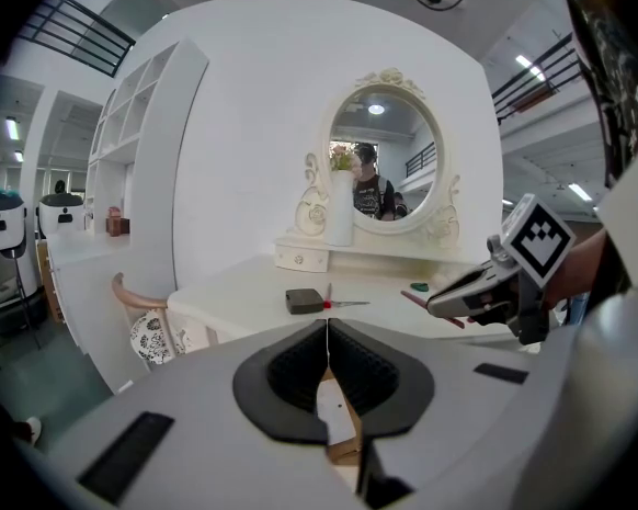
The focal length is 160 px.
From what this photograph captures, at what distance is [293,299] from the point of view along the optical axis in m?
0.300

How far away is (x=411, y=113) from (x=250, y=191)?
766 mm

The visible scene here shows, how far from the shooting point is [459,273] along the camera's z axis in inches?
18.49

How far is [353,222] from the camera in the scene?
53.1 cm

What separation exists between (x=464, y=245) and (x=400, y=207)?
1.091 ft

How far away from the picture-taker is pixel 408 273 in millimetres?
583

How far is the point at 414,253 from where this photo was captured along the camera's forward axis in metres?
0.519

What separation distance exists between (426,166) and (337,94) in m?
0.471

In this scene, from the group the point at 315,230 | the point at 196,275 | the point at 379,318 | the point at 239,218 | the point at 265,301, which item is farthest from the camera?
the point at 196,275

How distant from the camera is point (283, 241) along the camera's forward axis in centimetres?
52.5

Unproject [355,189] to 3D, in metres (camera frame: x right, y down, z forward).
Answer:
(0.139, -0.251, 0.590)

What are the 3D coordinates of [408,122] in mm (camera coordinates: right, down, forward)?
(369, -549, 510)

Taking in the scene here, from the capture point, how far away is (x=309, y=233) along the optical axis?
0.608 metres

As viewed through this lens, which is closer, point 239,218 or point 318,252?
point 318,252

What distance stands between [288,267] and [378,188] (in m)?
0.447

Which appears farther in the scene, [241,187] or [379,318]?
[241,187]

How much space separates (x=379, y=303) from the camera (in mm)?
355

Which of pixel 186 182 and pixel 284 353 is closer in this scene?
pixel 284 353

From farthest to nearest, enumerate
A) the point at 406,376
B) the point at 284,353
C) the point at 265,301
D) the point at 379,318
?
1. the point at 265,301
2. the point at 379,318
3. the point at 284,353
4. the point at 406,376

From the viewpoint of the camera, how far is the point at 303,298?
308 mm

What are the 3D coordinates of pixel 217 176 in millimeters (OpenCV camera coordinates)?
(-468, -353, 645)

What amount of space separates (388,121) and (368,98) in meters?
0.133

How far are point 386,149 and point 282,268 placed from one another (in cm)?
60.2
